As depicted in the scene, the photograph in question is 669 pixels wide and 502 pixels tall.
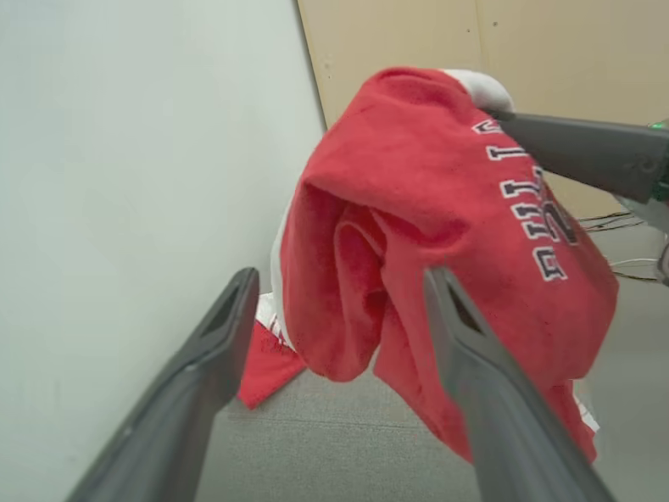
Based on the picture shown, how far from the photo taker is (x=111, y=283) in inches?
23.86

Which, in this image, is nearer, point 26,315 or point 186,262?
point 26,315

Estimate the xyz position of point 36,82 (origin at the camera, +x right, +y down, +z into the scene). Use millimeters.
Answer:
(-385, -218, 528)

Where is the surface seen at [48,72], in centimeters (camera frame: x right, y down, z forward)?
(-38.1, -23.9, 54.7)

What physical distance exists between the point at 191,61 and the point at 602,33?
113.3cm

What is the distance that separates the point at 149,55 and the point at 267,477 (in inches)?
27.83

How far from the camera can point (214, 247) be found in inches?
33.60

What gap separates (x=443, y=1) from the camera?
1.215 metres

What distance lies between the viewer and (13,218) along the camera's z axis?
48.4 cm

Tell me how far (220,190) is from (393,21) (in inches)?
31.17

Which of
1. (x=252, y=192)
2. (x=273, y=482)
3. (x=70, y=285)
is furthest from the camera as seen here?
(x=252, y=192)

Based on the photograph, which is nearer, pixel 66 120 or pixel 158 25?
pixel 66 120

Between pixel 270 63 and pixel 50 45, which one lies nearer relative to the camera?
pixel 50 45

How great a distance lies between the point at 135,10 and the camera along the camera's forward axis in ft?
2.326

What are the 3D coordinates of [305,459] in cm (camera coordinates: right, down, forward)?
(-2.9, 21.0, 40.4)

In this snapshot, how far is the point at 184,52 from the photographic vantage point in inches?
32.28

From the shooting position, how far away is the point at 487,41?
4.056ft

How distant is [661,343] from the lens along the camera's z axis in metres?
0.807

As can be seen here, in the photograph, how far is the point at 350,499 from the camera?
15.29 inches

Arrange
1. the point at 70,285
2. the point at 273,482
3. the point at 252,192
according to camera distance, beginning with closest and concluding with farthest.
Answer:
the point at 273,482 → the point at 70,285 → the point at 252,192

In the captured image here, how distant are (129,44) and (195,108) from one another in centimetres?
17.1

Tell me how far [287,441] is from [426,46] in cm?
122.9

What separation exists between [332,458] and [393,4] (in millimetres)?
1276
